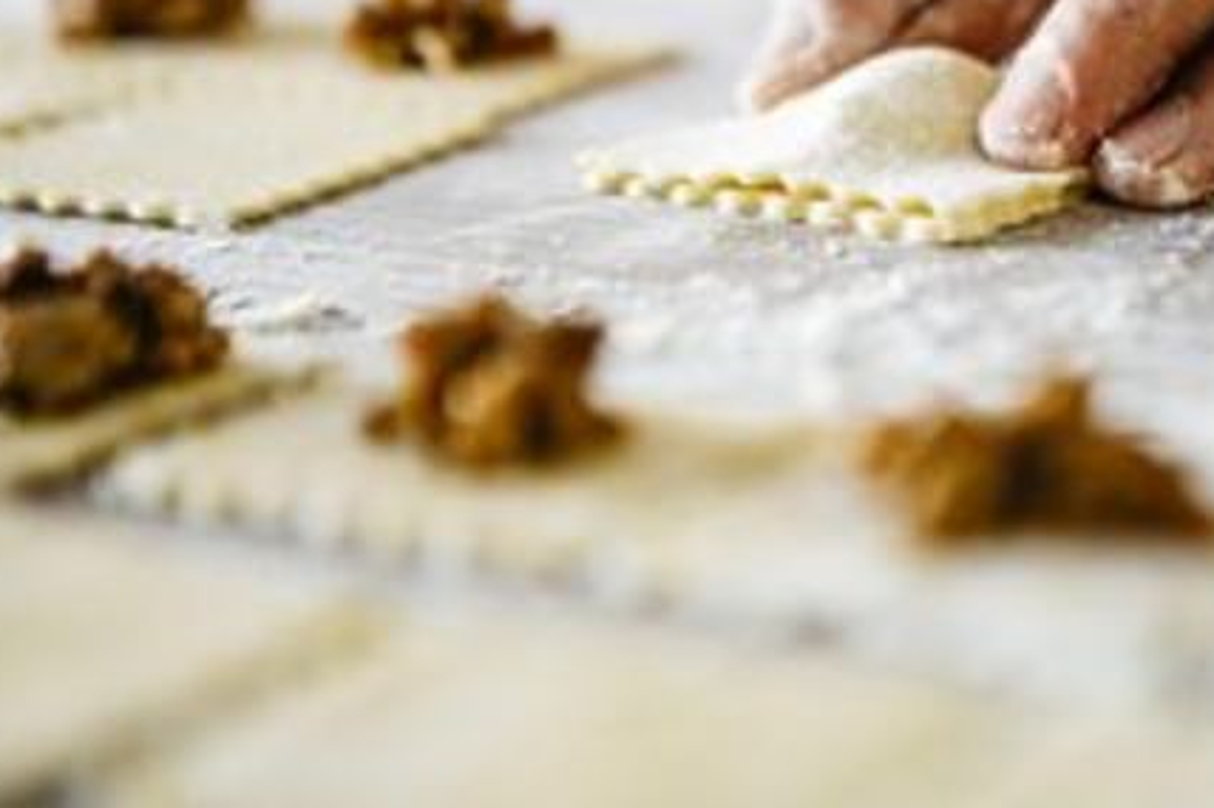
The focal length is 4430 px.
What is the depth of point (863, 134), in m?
0.60
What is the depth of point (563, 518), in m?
0.50
